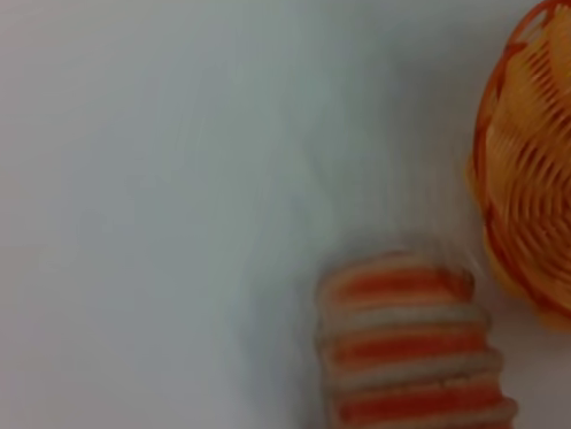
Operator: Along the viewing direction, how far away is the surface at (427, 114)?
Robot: about 286mm
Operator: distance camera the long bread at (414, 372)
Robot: about 208mm
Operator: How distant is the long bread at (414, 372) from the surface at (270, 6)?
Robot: about 164mm
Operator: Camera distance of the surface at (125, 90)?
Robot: about 268mm
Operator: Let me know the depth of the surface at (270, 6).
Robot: about 293mm
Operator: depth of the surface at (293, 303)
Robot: about 249mm
